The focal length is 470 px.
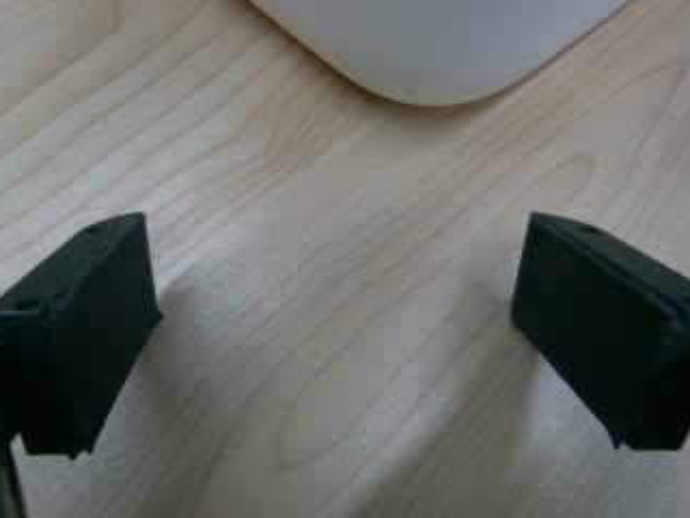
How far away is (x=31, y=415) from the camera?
62 mm

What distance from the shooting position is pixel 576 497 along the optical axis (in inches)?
3.64

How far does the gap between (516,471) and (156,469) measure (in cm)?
6.9

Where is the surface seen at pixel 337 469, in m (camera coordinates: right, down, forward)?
(-0.002, 0.040, 0.090)

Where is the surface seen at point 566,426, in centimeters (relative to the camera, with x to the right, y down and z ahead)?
(4.4, 3.4, 9.8)

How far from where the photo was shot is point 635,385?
6.7cm

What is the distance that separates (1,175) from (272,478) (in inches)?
3.82

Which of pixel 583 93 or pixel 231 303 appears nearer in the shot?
pixel 231 303

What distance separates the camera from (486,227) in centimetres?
11.5

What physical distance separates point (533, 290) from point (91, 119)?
0.11 m

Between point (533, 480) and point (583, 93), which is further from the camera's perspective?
point (583, 93)

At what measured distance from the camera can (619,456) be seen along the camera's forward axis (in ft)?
0.32

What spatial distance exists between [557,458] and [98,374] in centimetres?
8.6

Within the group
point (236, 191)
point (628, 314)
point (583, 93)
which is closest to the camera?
point (628, 314)

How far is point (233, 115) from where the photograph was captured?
4.79 inches

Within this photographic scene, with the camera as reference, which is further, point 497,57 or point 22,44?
point 22,44

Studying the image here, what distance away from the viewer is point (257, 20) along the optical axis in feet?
0.45

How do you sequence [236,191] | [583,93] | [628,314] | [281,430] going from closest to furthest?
[628,314], [281,430], [236,191], [583,93]

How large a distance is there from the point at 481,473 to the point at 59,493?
0.264ft

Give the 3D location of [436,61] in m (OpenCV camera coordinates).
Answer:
(0.020, -0.043, 0.104)

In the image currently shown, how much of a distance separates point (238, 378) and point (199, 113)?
0.07 m

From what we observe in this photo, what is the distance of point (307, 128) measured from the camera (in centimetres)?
12.2

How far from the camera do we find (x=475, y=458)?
0.09 metres
